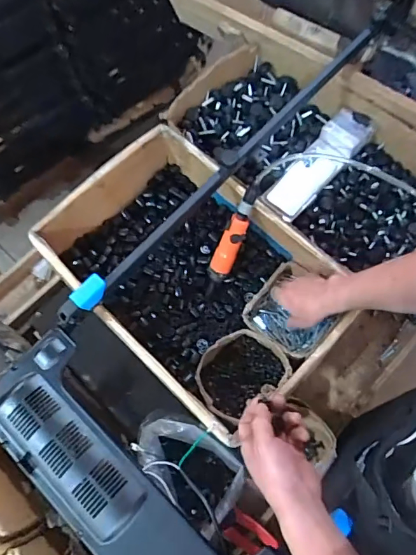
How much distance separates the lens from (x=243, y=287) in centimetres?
87.7

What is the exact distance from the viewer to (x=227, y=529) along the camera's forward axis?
77.9 cm

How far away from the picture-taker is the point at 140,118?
1776 millimetres

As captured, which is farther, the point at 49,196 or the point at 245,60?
the point at 49,196

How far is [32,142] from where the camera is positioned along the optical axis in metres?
1.575

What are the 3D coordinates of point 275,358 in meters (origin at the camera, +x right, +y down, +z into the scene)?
(0.127, 0.151, 0.815)

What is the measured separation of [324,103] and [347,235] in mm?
301

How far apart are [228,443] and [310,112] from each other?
70.7 cm

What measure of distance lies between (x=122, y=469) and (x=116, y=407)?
311 mm

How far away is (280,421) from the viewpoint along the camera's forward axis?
61.2 centimetres

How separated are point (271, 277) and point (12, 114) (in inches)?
49.82

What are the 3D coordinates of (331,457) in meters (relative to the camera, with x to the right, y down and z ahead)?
(0.214, 0.314, 0.758)

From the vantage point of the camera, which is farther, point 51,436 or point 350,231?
point 350,231

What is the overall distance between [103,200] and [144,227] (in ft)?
0.336

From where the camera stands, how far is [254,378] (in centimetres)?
81.2

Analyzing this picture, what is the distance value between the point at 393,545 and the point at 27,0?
143.3 centimetres

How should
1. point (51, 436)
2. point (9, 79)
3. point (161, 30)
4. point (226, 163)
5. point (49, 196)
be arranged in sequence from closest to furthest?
point (51, 436) < point (226, 163) < point (9, 79) < point (161, 30) < point (49, 196)

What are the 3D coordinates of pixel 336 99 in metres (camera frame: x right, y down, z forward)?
(0.276, -0.383, 0.937)

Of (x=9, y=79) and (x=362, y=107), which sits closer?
(x=362, y=107)

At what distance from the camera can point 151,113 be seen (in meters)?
1.783

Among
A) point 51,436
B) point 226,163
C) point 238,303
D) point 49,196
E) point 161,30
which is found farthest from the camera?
point 49,196

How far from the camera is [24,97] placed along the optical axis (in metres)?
1.513

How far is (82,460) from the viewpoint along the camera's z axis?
601 mm
